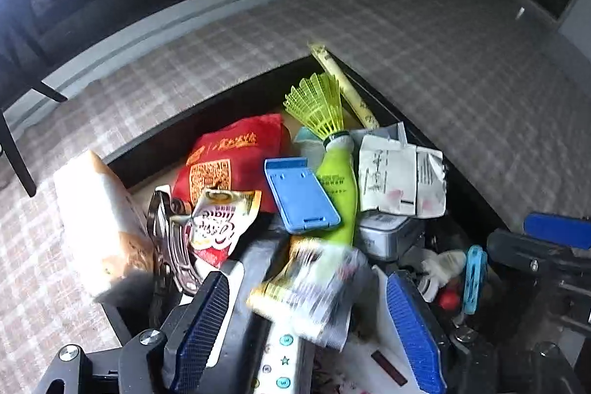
The move from the blurred foil snack packet at [313, 291] to the yellow shuttlecock at [318, 103] in camera left/right, up/down and forward/back is 0.01 m right, 0.12 m up and 0.10 m forward.
Considering only the image's vertical axis, the way the beige box at [91, 216] lies from the black bin at [156, 152] is down.
If the black bin at [156, 152] were picked up and set down at the blurred foil snack packet at [313, 291], it would have traveled across the image to the right.
Considering only the image's vertical axis, the way the yellow shuttlecock lies from the blue phone stand at [297, 191] is up.
To reach the green tube, the red packet at [230, 157] would have to move horizontally in the image, toward the right.
Carrying the beige box at [91, 216] to the red packet at [230, 157] means a horizontal move to the right in the frame.
With the black bin at [156, 152] as reference, camera depth of the white remote: closer.
In terms of distance from the viewer, the beige box at [91, 216] is, compared with the black bin at [156, 152], closer.
